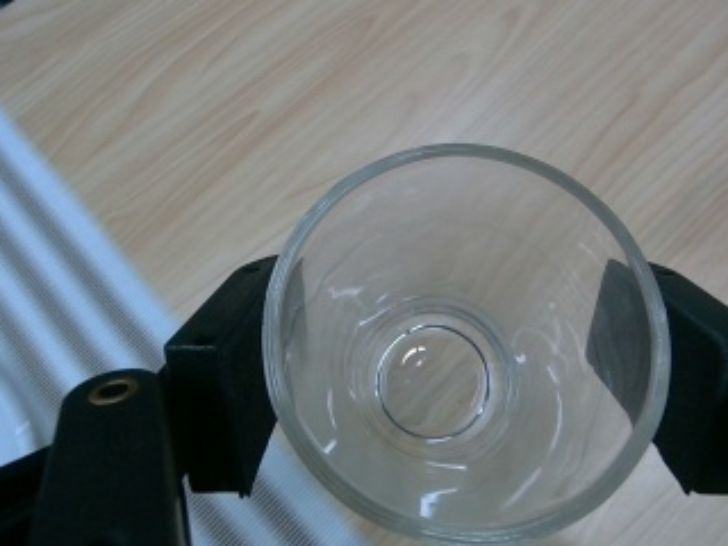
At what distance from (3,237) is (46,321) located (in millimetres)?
61

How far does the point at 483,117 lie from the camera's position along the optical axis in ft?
0.931

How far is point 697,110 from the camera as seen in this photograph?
0.888 feet

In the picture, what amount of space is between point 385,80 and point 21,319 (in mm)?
240

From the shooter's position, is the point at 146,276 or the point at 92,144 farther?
the point at 92,144

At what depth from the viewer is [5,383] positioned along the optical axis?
26.2 cm

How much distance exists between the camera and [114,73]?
325 millimetres

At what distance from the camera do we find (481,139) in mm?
279

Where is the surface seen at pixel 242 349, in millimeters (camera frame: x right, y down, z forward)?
(-19, 12, 79)

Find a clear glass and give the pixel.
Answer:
(467, 342)

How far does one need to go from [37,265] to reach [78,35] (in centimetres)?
16.2

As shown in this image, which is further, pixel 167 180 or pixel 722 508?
pixel 167 180

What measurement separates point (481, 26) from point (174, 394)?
1.008 feet

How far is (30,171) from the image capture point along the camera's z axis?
1.000 feet

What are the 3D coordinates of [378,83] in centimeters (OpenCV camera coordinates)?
(1.0, -11.6, 30.0)

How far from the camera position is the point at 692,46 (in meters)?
0.285

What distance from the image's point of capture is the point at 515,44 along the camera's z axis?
299mm
